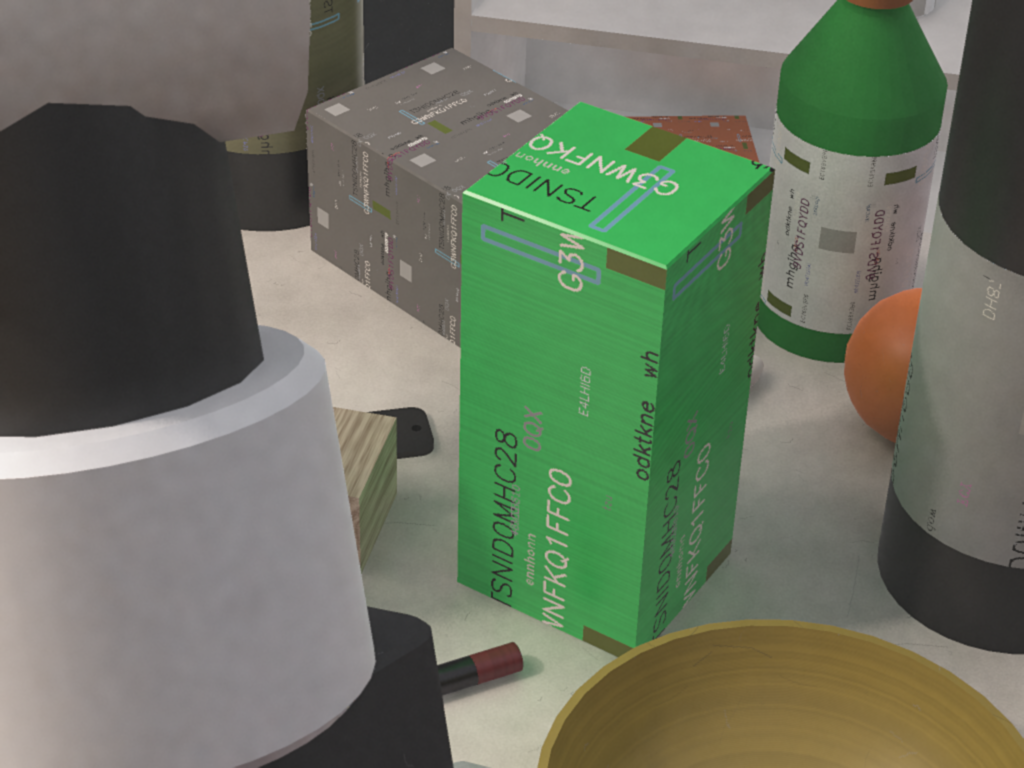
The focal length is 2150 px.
What's the distance to the box at (x=606, y=372) from the camera position? 67.9 centimetres.
Which is nearest the camera out of the surface at (x=922, y=694) and the surface at (x=87, y=109)? The surface at (x=87, y=109).
From the camera, how far is the surface at (x=298, y=67)? 31.8 centimetres.
